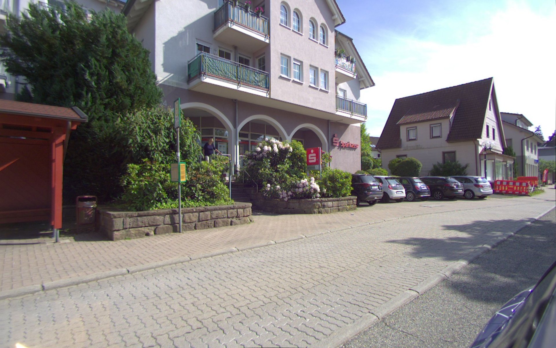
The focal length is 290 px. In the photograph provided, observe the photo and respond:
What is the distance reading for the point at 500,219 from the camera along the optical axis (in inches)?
395

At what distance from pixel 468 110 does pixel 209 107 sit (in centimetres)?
2537

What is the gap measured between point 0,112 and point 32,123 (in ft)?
2.00

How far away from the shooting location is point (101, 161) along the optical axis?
28.3ft

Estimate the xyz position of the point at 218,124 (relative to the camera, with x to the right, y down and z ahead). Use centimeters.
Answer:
(-337, -265, 1733)

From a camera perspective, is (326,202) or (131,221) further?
(326,202)

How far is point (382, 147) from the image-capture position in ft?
106

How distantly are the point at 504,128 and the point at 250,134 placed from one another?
35724mm

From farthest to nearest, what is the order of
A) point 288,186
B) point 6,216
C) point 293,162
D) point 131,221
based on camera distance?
point 293,162 > point 288,186 > point 6,216 > point 131,221

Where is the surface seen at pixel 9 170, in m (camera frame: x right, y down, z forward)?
(-6.40, -0.01, 6.95)

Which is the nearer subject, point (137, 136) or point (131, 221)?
point (131, 221)

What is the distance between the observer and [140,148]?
7.66 metres

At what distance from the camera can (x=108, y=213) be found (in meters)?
6.46

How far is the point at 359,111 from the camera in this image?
20743 mm

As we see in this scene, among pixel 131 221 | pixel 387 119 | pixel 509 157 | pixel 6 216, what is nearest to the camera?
pixel 131 221

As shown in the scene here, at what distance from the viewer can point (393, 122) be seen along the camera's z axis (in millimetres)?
32984

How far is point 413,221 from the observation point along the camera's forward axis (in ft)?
32.2

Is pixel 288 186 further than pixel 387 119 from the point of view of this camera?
No

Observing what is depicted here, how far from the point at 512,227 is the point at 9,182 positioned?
13.7m

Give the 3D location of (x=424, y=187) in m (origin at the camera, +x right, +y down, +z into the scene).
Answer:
(9.09, 0.99, 17.36)

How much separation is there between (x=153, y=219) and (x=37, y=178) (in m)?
3.33

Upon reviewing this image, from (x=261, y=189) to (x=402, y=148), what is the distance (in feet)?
77.8

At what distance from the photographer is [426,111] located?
29715 mm
